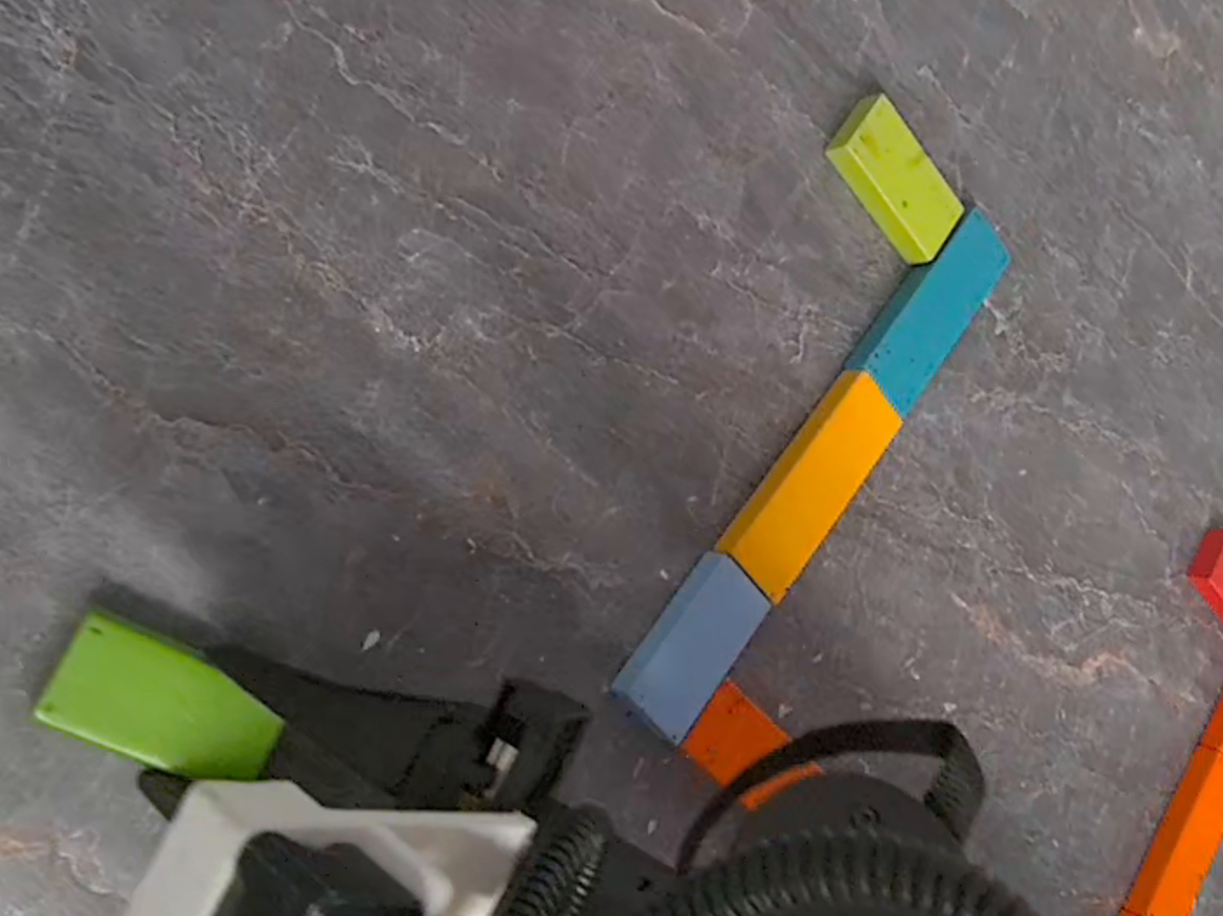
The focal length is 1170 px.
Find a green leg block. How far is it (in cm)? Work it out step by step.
Pixel: (141, 695)
Opposite edges: (59, 662), (271, 753)
Size in the image = √((271 − 59)² + (753 − 662)²) = 231 px
Physical size ≈ 6.0 cm
Distance from the camera = focal length × physical size / size in the image = 1170 × 6.0 / 231 = 30.4 cm
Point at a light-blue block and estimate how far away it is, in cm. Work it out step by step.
Pixel: (709, 622)
Opposite edges: (643, 719), (742, 571)
Size in the image = √((742 − 643)² + (719 − 571)²) = 178 px
Physical size ≈ 6.1 cm
Distance from the camera = focal length × physical size / size in the image = 1170 × 6.1 / 178 = 40.1 cm
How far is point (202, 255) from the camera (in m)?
0.34
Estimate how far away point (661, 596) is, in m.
0.43
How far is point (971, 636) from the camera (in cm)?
51.5
